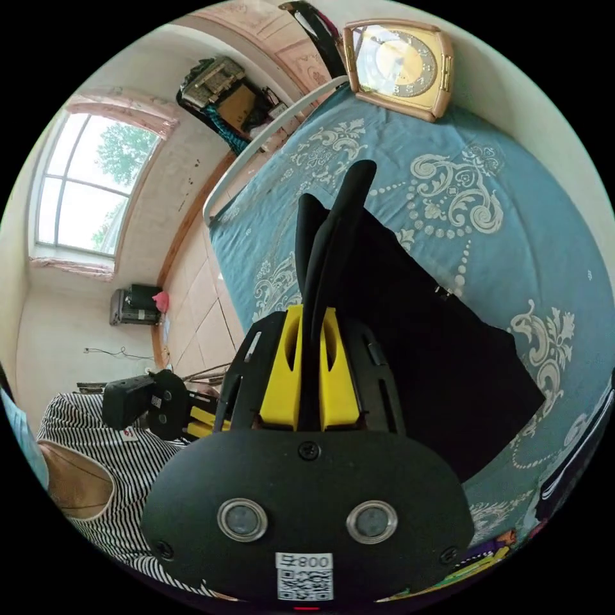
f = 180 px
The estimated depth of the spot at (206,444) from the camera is 0.04 m.
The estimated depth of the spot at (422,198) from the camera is 0.38 m.
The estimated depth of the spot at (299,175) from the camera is 0.57 m.
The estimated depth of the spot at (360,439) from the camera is 0.05 m.
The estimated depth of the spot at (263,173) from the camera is 0.65 m.
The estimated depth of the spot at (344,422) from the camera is 0.06 m.
